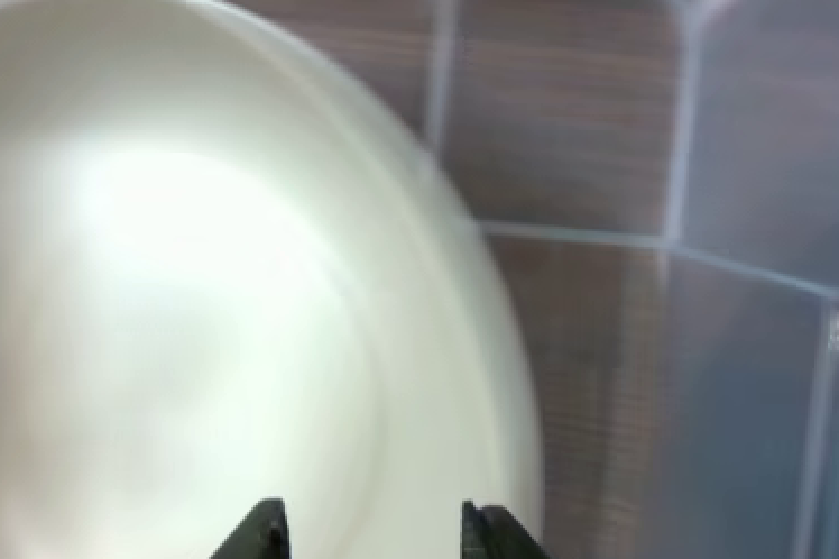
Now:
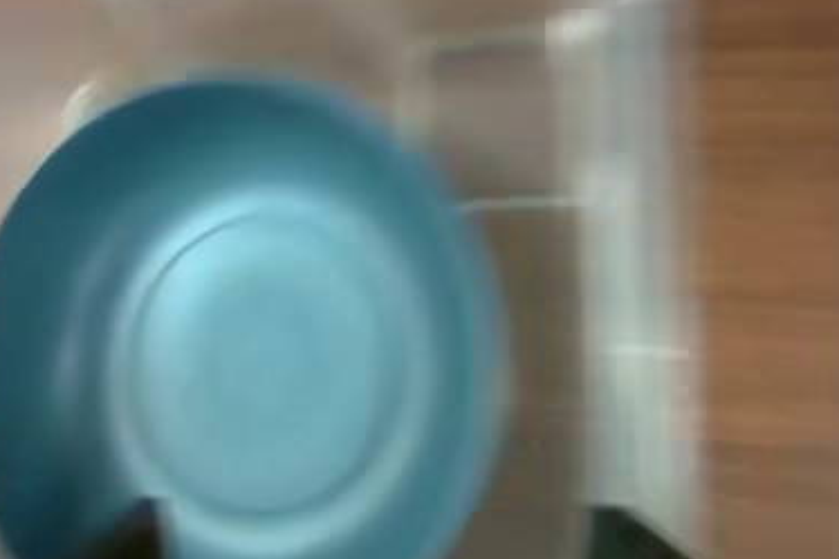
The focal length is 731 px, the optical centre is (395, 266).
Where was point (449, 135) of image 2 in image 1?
[472, 109]
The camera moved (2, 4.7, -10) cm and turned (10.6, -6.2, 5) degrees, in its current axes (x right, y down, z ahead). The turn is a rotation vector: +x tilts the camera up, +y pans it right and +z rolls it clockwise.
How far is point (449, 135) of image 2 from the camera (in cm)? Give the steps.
In image 1: (472, 109)
Lens distortion: small
With the camera's turn undone = (472, 109) rotated by (-10.6, 6.2, -5) degrees = (542, 236)
Disparity in y = 236 - 135 = 101 px
Pixels from centre = 236 - 266 = -30 px
Depth = (focal length * move down - pixels from centre * move ahead) / disparity = (731 * 4.7 - (-30) * (-10)) / 101 = (3435.7 - 300) / 101 = 3135.7 / 101 = 31.0 cm
